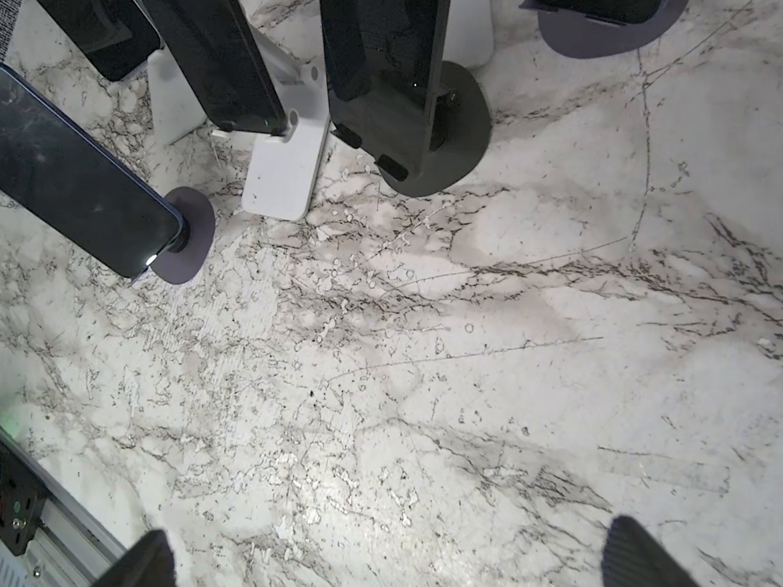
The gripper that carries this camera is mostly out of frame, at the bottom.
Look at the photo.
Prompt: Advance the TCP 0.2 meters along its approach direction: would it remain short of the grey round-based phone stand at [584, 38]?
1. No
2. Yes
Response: 2

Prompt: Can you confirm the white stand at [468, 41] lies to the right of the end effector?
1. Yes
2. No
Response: 1

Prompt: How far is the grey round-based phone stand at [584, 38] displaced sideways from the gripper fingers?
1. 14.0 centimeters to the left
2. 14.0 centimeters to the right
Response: 2

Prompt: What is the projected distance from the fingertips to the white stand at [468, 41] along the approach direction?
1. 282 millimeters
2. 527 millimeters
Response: 1

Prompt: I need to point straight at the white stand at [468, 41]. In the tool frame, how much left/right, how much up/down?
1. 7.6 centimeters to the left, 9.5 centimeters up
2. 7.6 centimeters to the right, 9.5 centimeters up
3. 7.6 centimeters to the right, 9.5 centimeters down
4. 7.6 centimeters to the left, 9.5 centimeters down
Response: 2

